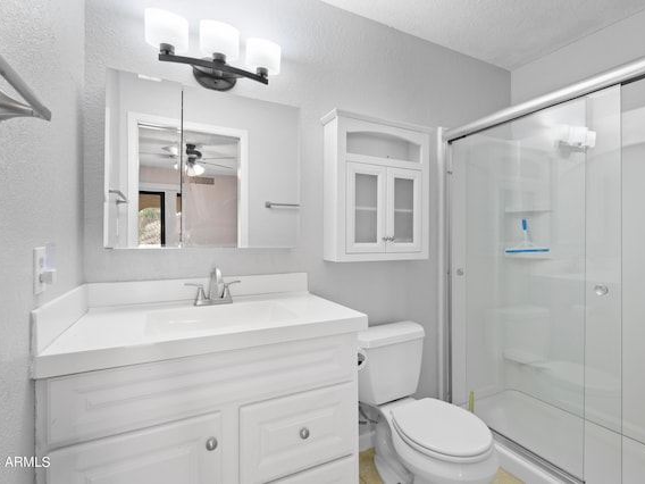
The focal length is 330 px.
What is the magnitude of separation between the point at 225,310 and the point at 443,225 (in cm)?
144

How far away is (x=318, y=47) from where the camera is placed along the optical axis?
168cm

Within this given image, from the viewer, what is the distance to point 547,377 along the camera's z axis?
5.25 feet

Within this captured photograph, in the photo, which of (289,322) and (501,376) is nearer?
(289,322)

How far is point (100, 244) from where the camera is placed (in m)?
1.27

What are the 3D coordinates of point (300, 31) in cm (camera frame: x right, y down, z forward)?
(-11, -105, 163)

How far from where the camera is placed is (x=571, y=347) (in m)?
1.51

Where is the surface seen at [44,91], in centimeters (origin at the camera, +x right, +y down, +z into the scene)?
(-73, -40, 89)

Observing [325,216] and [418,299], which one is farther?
[418,299]

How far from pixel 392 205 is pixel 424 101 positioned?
81 cm

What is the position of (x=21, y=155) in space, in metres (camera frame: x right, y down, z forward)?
(-0.67, -0.19, 0.75)

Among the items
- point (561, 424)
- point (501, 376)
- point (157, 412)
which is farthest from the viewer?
point (501, 376)

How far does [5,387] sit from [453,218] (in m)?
2.04

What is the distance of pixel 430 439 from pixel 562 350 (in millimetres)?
854

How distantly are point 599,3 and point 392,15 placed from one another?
3.59 feet

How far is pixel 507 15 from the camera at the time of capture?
1.78 meters

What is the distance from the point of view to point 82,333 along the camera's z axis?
96 cm

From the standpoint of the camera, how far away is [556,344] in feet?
5.19

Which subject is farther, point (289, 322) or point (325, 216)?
point (325, 216)

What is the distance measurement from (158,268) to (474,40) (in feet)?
7.30

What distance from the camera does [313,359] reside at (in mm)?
1084

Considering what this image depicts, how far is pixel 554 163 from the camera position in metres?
1.56

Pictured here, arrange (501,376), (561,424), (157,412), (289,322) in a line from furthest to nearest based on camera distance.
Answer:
(501,376)
(561,424)
(289,322)
(157,412)
